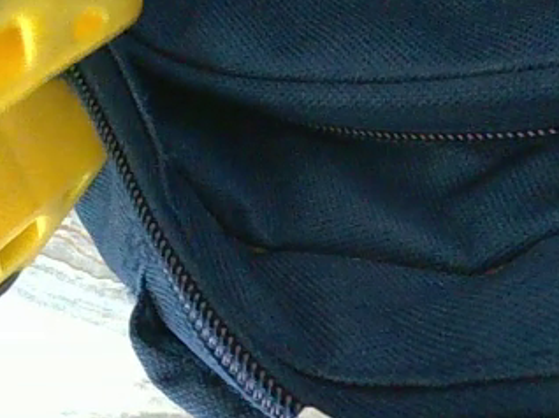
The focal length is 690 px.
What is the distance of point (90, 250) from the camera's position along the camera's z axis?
0.670 feet

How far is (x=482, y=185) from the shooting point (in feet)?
0.403

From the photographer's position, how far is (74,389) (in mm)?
202

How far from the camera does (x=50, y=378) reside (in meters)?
0.206

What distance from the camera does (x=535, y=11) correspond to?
0.113m

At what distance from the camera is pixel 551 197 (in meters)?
0.120

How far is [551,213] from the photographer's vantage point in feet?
0.391

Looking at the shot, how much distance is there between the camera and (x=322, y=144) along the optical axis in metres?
0.128
